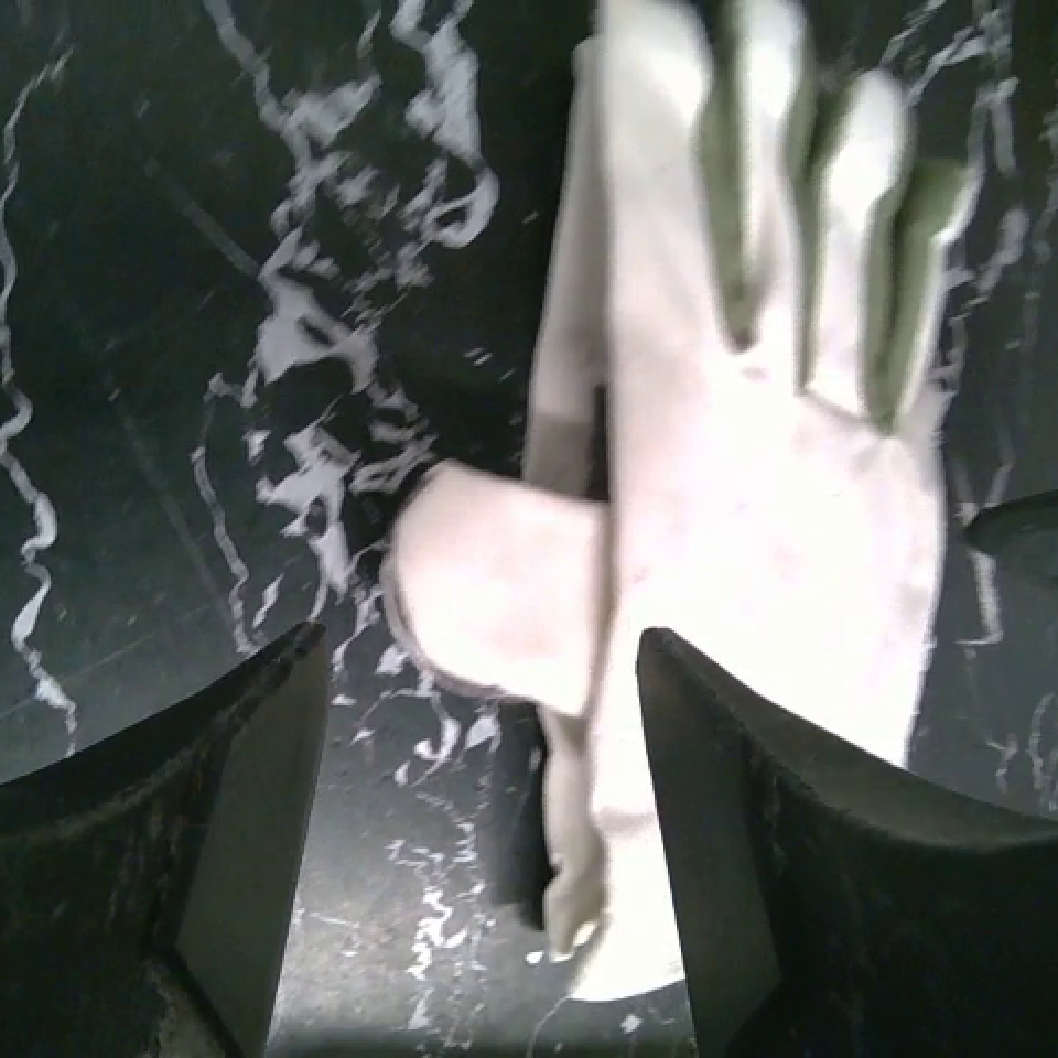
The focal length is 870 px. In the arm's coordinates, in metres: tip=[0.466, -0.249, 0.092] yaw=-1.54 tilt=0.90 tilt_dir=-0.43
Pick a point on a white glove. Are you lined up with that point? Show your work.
White glove: at (772, 527)
Where the gripper would land if it went straight down: (344, 589)
Gap right in the image ~ 0.113 m
Gap up in the image ~ 0.013 m
Image right, in the arm's axes = (cos(yaw), sin(yaw)) = (cos(-1.54), sin(-1.54)) = (0.031, -1.000)
Image up, in the arm's axes = (-sin(yaw), cos(yaw)) = (1.000, 0.031)
Move = gap right * image right + gap up * image up = 0.113 * (0.031, -1.000) + 0.013 * (1.000, 0.031) = (0.017, -0.113) m
Goal = tip + move = (0.466, -0.249) + (0.017, -0.113) = (0.483, -0.362) m
Distance to move = sqrt(0.017**2 + (-0.113)**2) = 0.114 m
Lined up (within 0.02 m)? 0.114 >= 0.02, so no
